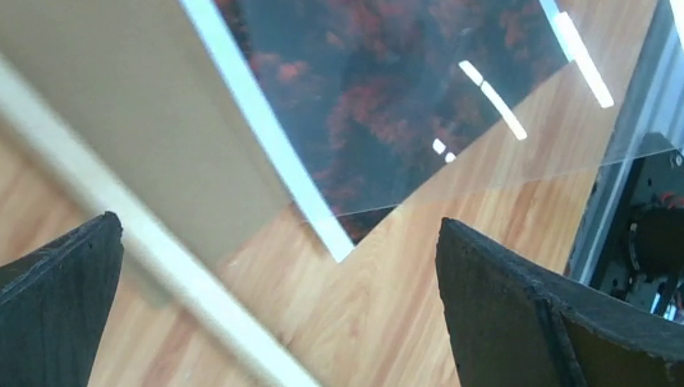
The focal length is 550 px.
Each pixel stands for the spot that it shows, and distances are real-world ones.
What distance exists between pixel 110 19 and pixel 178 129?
0.069 metres

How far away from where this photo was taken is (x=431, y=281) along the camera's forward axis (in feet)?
1.329

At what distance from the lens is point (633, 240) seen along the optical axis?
499 mm

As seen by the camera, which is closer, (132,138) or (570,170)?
(132,138)

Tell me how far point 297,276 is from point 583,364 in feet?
0.903

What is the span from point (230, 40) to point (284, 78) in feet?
0.134

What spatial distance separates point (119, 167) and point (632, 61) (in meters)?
0.464

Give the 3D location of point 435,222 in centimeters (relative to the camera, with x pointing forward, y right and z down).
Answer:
(40.7, 6.5, 2.0)

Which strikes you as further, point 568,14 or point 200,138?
point 568,14

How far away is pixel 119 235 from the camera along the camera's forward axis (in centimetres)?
14.3

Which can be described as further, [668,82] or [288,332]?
[668,82]

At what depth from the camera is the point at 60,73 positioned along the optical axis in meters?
0.267

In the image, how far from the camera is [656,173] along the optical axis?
531 millimetres

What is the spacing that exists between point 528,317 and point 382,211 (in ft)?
0.930

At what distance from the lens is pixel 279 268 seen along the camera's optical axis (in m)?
0.344

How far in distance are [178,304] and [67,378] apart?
0.681ft

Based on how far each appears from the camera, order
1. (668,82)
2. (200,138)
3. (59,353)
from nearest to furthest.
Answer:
1. (59,353)
2. (200,138)
3. (668,82)

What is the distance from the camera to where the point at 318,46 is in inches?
13.77

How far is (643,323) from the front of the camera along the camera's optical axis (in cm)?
8.9

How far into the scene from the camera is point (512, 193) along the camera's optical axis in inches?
17.55

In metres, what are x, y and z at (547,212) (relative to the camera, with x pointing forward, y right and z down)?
(0.466, 0.164, 0.015)

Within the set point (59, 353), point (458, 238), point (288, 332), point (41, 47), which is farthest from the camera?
point (288, 332)

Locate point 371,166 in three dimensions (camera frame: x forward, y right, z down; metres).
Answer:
(0.374, 0.018, -0.018)
